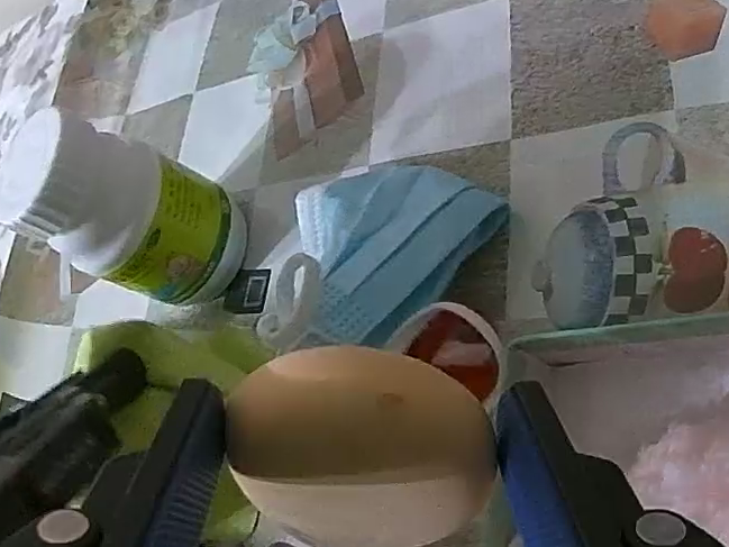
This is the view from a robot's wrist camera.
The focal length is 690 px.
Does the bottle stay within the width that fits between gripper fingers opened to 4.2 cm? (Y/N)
N
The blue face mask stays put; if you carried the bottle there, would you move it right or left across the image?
right
